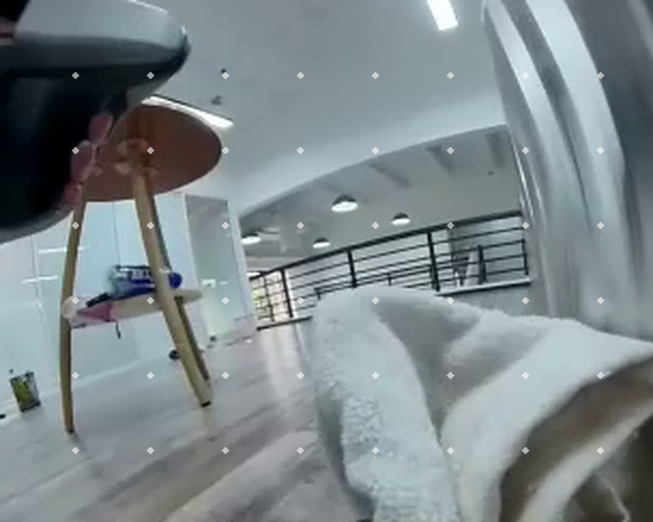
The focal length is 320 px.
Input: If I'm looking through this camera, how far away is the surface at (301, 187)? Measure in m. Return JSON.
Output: {"answer_m": 5.55}
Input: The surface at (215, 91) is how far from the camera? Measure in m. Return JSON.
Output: {"answer_m": 5.05}
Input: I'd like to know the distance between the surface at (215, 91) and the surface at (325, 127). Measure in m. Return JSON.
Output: {"answer_m": 1.70}
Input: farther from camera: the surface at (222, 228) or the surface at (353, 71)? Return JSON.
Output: {"answer": "surface at (222, 228)"}
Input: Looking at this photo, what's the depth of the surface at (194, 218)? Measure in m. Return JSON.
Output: {"answer_m": 6.32}
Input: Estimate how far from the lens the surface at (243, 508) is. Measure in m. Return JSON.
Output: {"answer_m": 0.24}
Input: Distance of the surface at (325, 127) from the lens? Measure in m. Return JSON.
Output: {"answer_m": 5.20}
